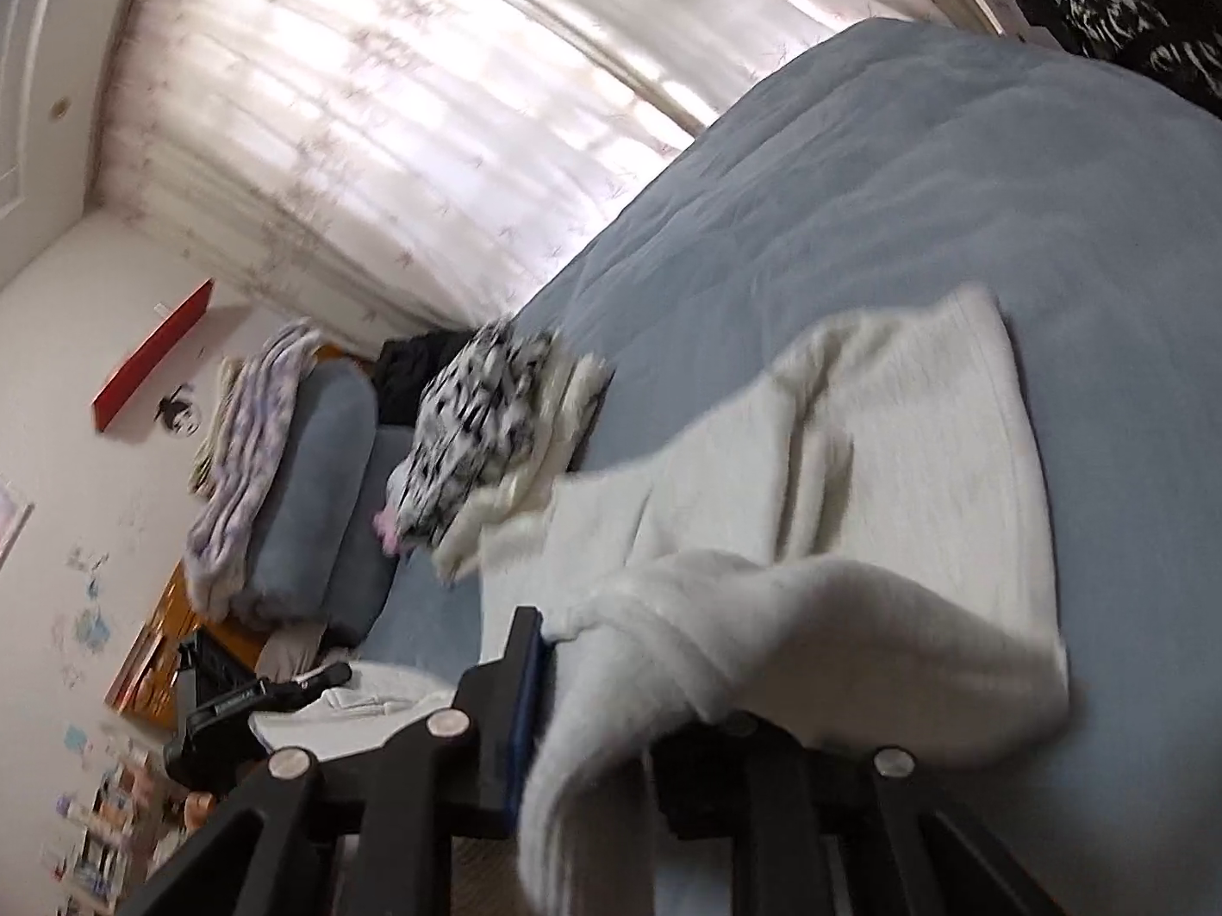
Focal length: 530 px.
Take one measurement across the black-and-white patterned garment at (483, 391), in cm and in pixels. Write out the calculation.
Actual span ≈ 26.6 cm
Edges: (453, 516), (500, 321)
Apparent span = √((500 - 453)² + (516 - 321)²) = 201 px
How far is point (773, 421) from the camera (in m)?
0.318
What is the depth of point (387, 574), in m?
1.154
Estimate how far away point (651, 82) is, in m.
1.052
